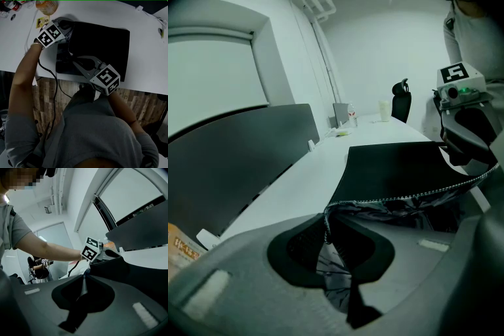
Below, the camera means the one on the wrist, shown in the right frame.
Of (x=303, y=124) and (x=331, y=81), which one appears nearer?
(x=303, y=124)

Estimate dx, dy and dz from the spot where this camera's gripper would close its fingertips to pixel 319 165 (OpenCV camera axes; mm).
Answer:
(-57, -59, 246)

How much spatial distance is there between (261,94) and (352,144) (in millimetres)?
650

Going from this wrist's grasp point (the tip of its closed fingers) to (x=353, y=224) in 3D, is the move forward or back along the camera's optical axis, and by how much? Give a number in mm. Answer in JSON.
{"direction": "back", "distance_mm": 33}

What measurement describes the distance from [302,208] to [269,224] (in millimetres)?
85

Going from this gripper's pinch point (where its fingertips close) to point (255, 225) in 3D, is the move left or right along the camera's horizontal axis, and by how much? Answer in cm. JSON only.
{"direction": "left", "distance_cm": 18.0}

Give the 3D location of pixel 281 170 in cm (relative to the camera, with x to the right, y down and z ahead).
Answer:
(-20.4, 0.9, 33.5)

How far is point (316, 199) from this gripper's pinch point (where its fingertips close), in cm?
11.9

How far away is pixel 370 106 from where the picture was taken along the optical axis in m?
1.500

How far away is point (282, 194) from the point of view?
25.3 cm

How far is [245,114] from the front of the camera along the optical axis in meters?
0.189

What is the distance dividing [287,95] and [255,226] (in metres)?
0.643

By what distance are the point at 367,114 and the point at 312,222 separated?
5.966 ft

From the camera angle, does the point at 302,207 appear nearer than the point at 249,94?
Yes

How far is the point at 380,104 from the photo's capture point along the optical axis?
740 mm

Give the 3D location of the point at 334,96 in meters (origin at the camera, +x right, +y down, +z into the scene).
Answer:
(-0.005, -1.050, 1.272)

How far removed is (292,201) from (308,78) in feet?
3.007

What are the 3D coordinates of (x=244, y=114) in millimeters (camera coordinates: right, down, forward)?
(-251, -150, 187)

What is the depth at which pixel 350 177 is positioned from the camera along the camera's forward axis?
0.833 ft

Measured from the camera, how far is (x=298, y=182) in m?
0.290

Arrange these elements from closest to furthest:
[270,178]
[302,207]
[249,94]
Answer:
[302,207]
[270,178]
[249,94]

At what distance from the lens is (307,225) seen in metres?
0.076

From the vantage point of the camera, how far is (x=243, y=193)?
200mm

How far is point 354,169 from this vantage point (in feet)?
0.918

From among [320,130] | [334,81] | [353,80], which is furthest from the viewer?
[353,80]

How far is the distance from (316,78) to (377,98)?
1.138 meters

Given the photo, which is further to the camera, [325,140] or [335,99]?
[335,99]
